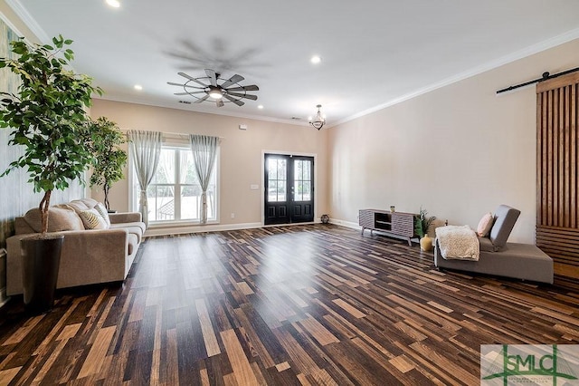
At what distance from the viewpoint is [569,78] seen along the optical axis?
3201 mm

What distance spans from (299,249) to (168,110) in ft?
15.5

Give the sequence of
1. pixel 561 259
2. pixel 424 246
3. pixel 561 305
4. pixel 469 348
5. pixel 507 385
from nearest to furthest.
pixel 507 385 < pixel 469 348 < pixel 561 305 < pixel 561 259 < pixel 424 246

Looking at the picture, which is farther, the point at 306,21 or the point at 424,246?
the point at 424,246

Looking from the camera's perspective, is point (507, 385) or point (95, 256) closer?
point (507, 385)

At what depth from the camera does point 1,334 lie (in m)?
1.94

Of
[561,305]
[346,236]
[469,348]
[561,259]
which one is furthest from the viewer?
[346,236]

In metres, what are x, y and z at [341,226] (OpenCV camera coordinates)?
(1.57, 1.02, 7.24)

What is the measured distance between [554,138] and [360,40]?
9.92 ft

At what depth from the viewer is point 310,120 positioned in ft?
24.0

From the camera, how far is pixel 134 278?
10.4ft

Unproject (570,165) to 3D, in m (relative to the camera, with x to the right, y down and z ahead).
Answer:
(3.76, -0.37, 3.21)

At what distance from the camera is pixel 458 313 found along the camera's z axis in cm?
231

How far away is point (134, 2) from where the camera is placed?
2.68 meters

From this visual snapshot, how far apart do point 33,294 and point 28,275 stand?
0.61 ft

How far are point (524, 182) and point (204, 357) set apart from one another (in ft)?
15.8

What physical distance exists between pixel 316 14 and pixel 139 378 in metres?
3.77

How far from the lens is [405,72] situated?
432cm

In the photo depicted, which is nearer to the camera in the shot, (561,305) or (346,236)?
(561,305)

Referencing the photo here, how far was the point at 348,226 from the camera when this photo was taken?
716 cm

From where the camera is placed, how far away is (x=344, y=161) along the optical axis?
734 centimetres

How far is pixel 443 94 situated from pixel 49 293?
257 inches

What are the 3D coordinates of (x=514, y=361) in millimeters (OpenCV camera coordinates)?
(1563, 1167, 1667)
